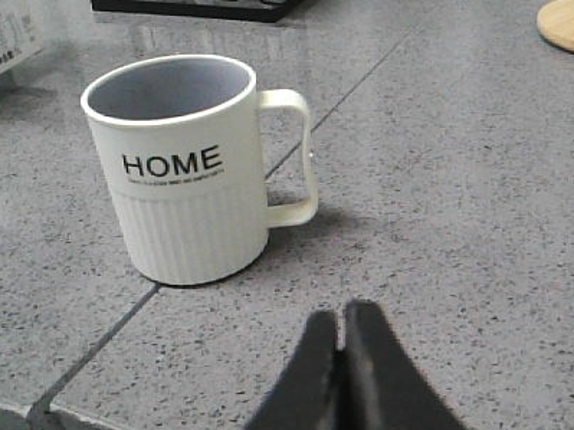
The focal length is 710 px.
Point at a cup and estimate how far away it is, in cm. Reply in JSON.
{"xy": [174, 121], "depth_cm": 31.2}
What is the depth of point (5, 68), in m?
0.58
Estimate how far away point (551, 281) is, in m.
0.35
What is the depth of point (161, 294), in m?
0.36
